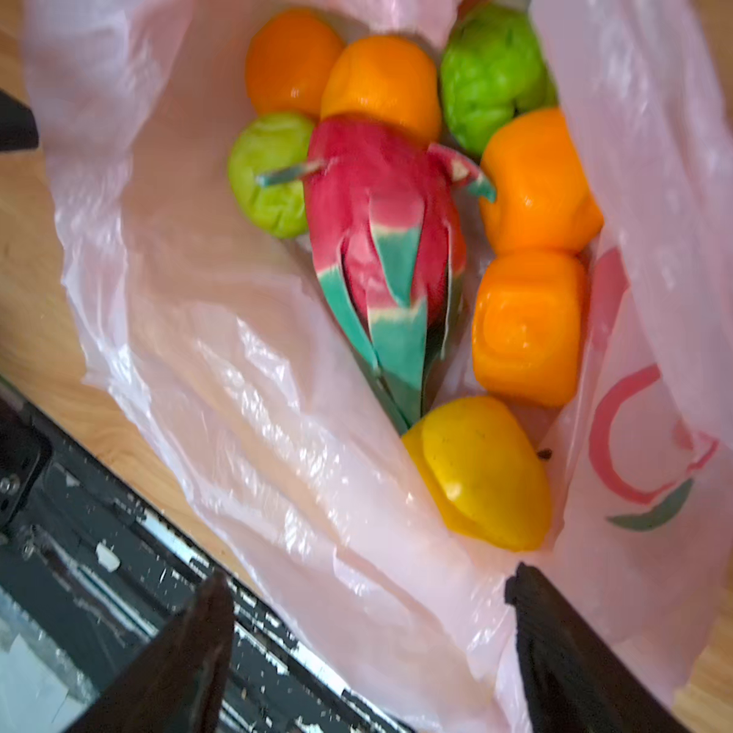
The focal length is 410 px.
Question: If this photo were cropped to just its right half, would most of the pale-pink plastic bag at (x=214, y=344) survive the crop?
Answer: no

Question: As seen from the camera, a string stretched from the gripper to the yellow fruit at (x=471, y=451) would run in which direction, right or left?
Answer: right

